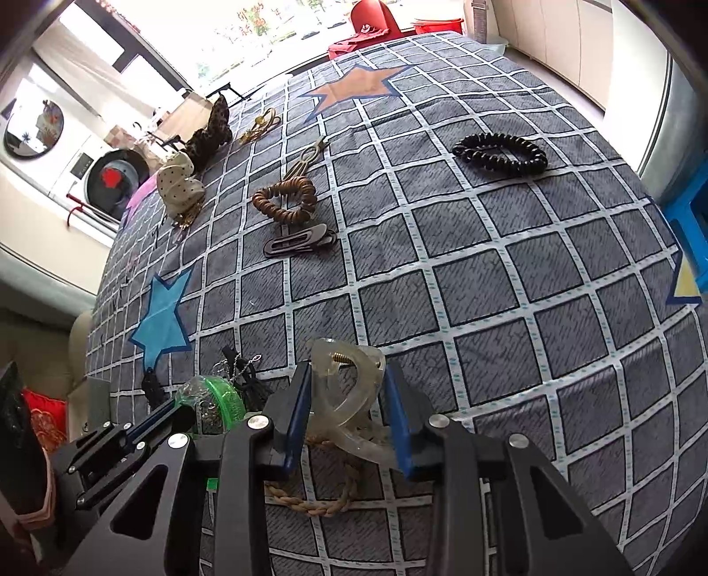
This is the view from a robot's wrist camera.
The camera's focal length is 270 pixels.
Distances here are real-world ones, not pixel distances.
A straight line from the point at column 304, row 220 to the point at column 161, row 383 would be 7.3 inches long.
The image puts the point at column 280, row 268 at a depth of 7.0 inches.
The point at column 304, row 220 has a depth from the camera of 7.1 inches.
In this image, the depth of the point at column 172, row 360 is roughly 7.6 inches.
